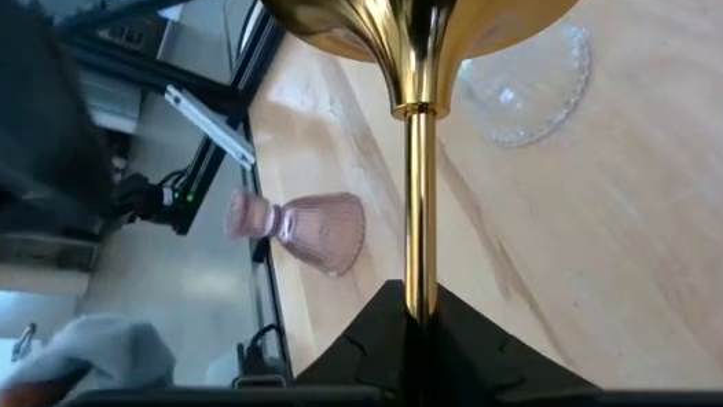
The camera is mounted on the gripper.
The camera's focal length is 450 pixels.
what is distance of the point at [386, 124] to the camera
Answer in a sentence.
That's 34.1cm.
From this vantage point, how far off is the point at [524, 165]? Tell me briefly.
Approximately 23.0cm.
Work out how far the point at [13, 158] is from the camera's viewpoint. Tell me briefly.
Approximately 8.2cm.
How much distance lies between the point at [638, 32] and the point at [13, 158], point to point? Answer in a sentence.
The distance is about 22.9cm.
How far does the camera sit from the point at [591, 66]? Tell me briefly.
Estimated at 21.1cm.
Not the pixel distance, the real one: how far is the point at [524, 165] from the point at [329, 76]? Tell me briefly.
Just about 26.6cm.
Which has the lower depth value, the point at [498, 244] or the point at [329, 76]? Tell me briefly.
Should be the point at [498, 244].
